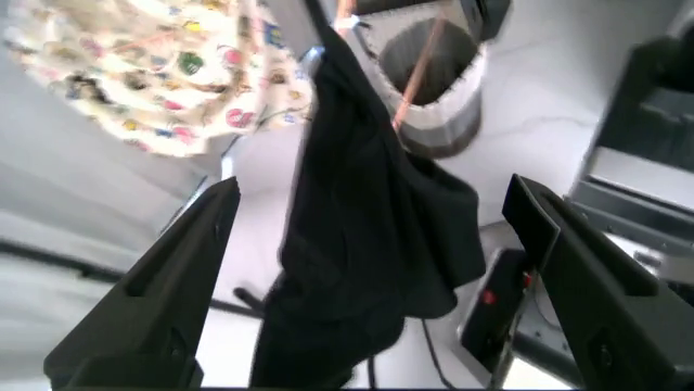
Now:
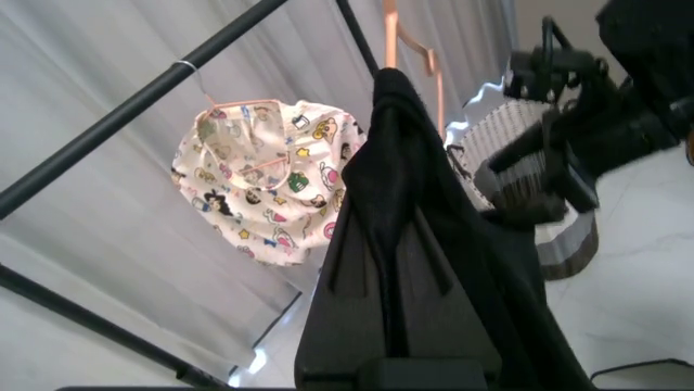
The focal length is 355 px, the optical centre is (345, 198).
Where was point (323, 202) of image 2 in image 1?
[223, 86]
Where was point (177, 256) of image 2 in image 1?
[47, 151]
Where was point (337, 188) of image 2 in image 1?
[238, 70]
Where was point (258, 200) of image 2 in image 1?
[142, 85]
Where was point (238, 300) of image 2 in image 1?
[135, 193]
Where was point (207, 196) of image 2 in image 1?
[71, 79]
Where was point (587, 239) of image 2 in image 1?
[474, 119]
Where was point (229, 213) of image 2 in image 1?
[107, 101]
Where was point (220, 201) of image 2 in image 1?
[91, 86]
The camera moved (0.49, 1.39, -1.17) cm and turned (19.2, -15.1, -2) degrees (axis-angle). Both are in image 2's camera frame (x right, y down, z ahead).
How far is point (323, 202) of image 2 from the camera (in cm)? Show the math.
Match in image 1: (223, 86)
Lens distortion: small
With the camera's turn undone = (223, 86) rotated by (-19.2, 15.1, 2) degrees = (326, 209)
Disparity in y = 209 - 202 = 7 px, too small to triangulate
Estimated depth ≈ 66.9 cm
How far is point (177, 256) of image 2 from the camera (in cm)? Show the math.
Match in image 1: (47, 151)
Lens distortion: small
With the camera's turn undone = (47, 151) rotated by (-19.2, 15.1, 2) degrees = (178, 262)
Disparity in y = 262 - 256 = 6 px, too small to triangulate
Estimated depth ≈ 128.6 cm
